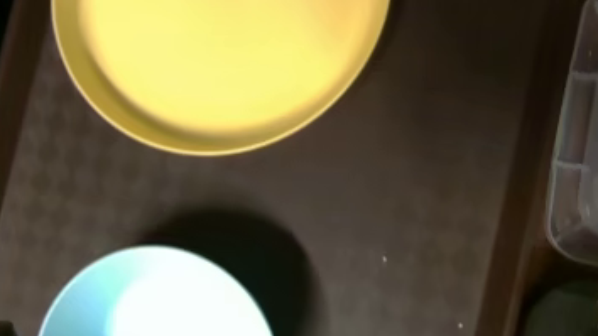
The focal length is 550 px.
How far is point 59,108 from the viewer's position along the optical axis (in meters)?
0.312

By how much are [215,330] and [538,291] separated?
0.158 metres

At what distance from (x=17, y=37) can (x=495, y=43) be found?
10.41 inches

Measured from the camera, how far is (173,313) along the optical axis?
11.01 inches

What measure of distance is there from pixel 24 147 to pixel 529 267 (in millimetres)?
279

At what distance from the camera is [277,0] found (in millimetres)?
296

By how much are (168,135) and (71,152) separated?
60 millimetres

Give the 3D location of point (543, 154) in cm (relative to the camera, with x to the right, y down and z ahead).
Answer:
(11.8, -0.6, 26.7)

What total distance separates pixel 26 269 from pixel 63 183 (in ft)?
0.175

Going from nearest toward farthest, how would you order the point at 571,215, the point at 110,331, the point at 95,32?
the point at 571,215 < the point at 110,331 < the point at 95,32

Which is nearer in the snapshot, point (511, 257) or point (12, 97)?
point (511, 257)

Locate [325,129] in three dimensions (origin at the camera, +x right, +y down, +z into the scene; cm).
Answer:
(1.4, -2.0, 28.8)

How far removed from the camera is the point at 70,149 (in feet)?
1.012

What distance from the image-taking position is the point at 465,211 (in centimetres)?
27.4

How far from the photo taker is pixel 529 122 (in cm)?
27.2

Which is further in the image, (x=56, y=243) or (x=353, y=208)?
(x=56, y=243)

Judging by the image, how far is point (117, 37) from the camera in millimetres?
308

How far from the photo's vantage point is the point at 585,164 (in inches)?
10.25

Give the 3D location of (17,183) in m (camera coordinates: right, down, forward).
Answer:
(-0.162, 0.009, 0.311)

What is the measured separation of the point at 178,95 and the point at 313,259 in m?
0.115

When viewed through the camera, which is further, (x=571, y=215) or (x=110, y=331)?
(x=110, y=331)

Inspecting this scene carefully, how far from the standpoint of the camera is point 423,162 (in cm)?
27.9

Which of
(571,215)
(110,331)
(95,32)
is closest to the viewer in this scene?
(571,215)
